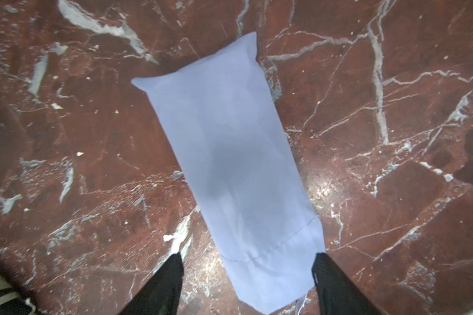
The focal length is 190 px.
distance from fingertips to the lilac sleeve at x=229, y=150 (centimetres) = 6.1
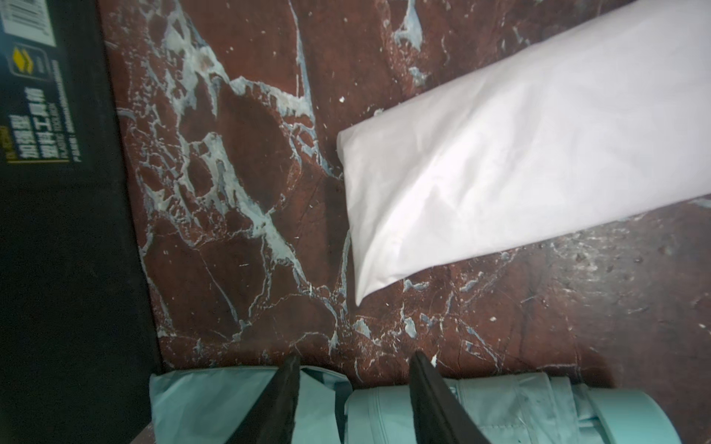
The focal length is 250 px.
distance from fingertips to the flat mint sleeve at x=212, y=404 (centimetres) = 16.4
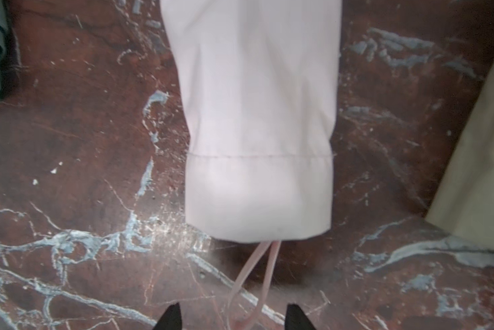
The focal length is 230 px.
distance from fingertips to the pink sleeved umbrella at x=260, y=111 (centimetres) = 7.7
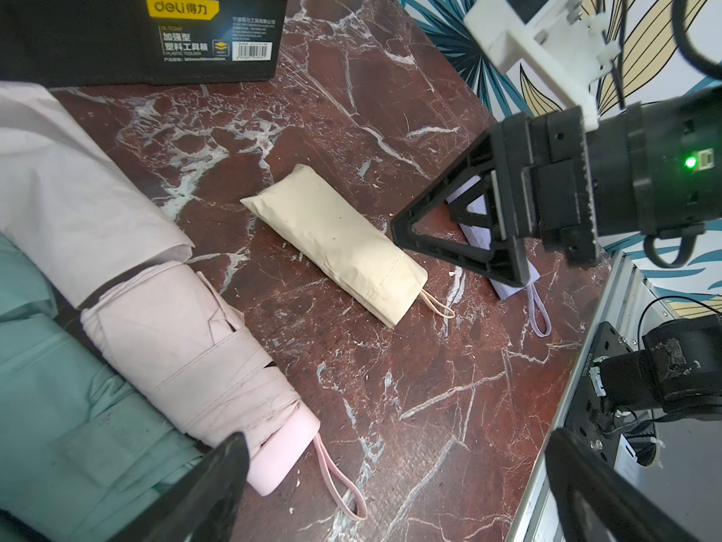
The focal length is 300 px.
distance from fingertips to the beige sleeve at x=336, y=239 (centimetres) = 20.0
